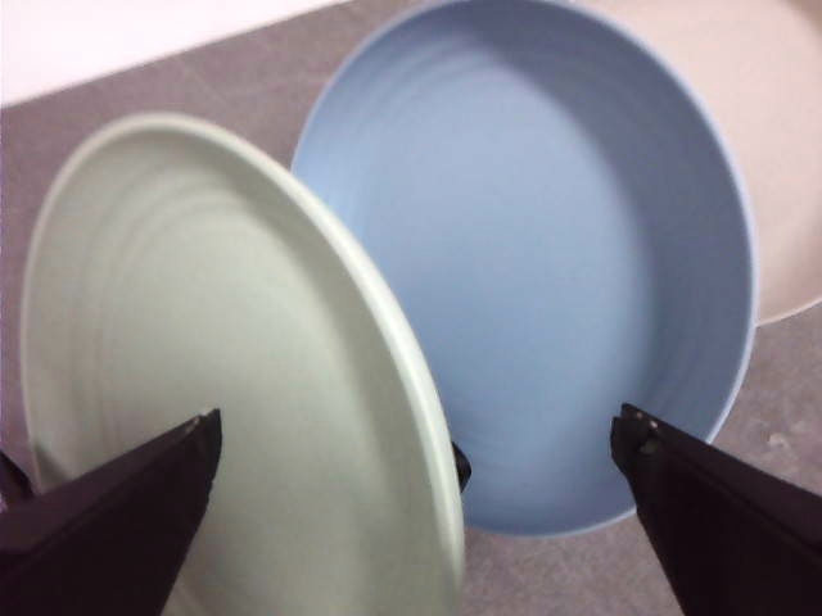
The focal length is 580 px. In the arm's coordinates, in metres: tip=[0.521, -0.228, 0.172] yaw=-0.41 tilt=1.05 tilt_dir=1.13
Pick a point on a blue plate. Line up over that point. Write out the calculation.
Blue plate: at (534, 182)
Going straight down, the gripper lands at: (420, 427)
Offset right in the image ≈ 0.046 m
Offset up in the image ≈ 0.117 m
Image right, in the arm's axes = (cos(yaw), sin(yaw)) = (cos(-0.41), sin(-0.41)) = (0.917, -0.399)
Image up, in the arm's axes = (-sin(yaw), cos(yaw)) = (0.399, 0.917)
Move = offset right * image right + offset up * image up = 0.046 * (0.917, -0.399) + 0.117 * (0.399, 0.917) = (0.089, 0.089) m
Goal = tip + move = (0.521, -0.228) + (0.089, 0.089) = (0.610, -0.139) m
Distance to move = sqrt(0.089^2 + 0.089^2) = 0.126 m
Lined up before the move (within 0.02 m)? 0.126 >= 0.02, so no
